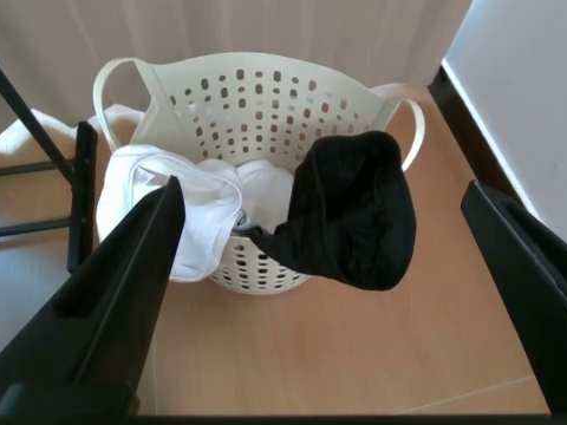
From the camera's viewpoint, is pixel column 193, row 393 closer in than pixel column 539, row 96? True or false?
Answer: true
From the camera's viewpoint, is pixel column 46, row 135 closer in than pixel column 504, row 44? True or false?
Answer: true
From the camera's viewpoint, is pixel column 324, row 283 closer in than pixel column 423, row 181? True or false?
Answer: true
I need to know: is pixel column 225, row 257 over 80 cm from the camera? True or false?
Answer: false
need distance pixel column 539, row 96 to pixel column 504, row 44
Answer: 15.7 cm
